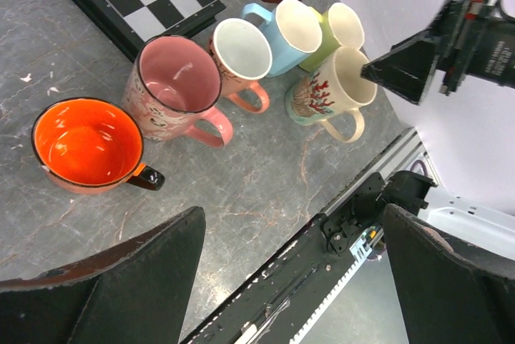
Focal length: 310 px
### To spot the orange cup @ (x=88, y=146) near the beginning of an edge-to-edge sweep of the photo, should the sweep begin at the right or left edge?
left

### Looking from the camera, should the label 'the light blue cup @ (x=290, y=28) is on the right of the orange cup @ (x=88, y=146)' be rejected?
no

